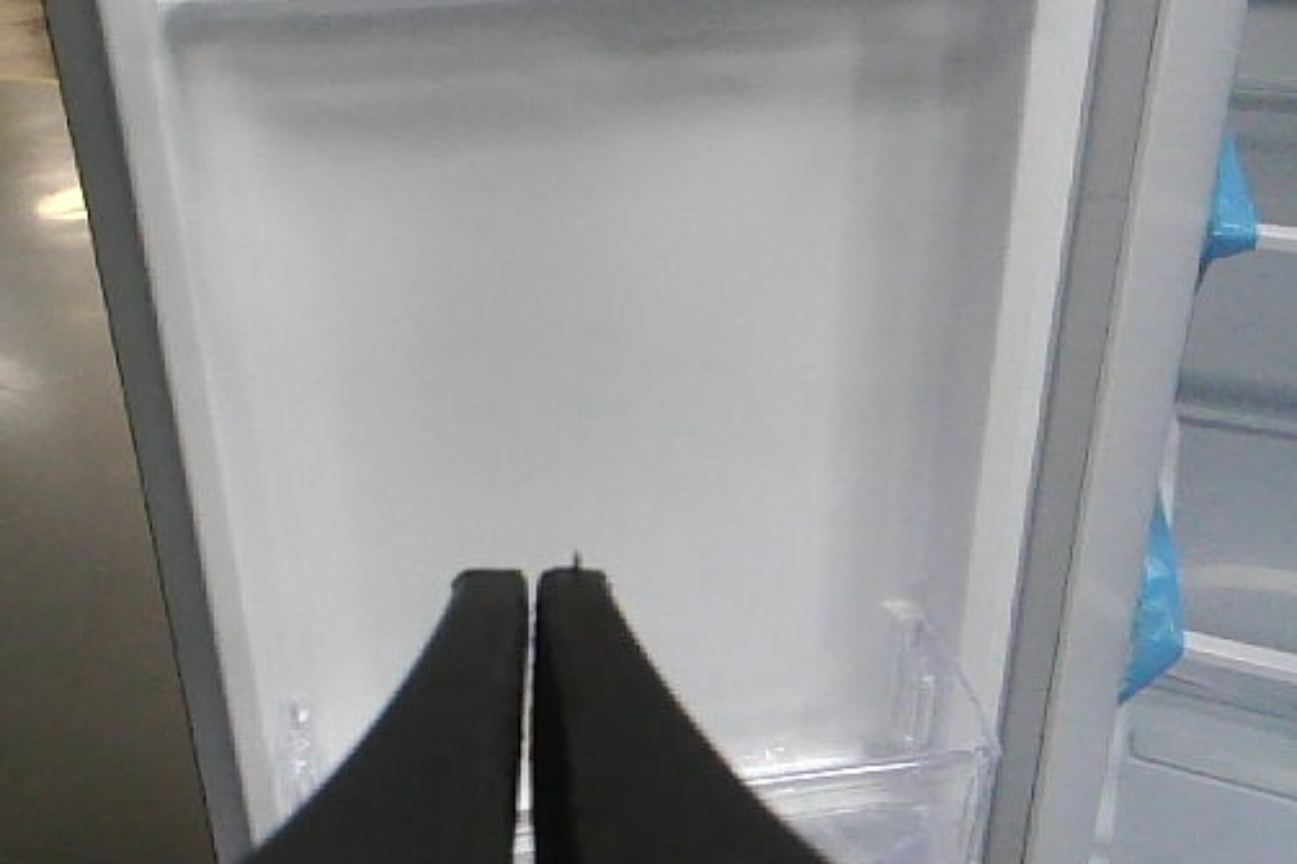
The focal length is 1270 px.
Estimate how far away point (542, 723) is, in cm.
9.8
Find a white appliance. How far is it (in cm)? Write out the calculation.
Position in the image: (746, 266)
Opposite edges: (125, 379), (1174, 379)
Span in pixels = 1174 - 125 = 1049 px
True span: about 40.4 cm
Distance = focal length * true span / span in pixels = 1270 * 40.4 / 1049 = 48.9 cm
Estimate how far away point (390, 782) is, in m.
0.080
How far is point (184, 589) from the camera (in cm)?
49.9
